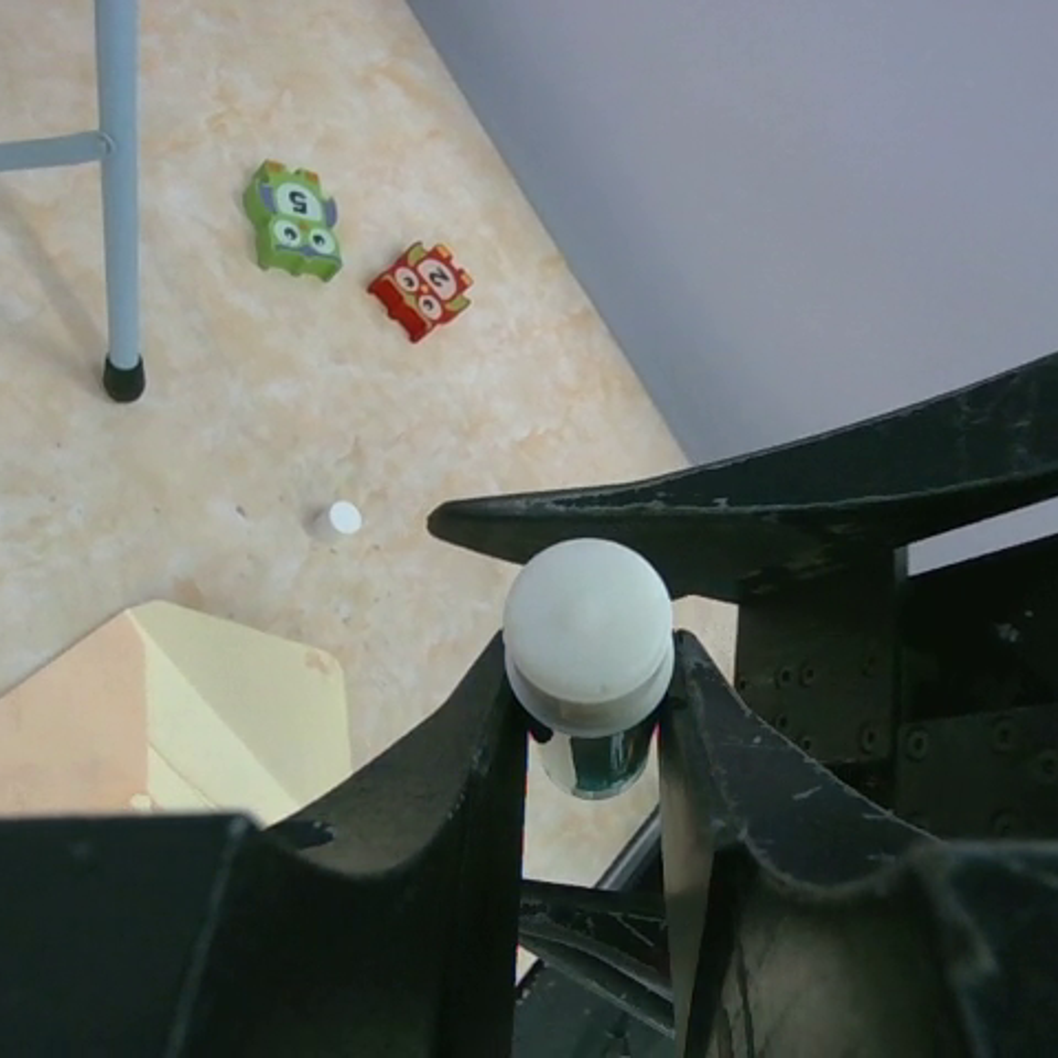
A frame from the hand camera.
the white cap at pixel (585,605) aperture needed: 0.019 meters
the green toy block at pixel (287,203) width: 0.052 meters
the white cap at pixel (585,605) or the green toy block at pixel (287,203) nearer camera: the white cap
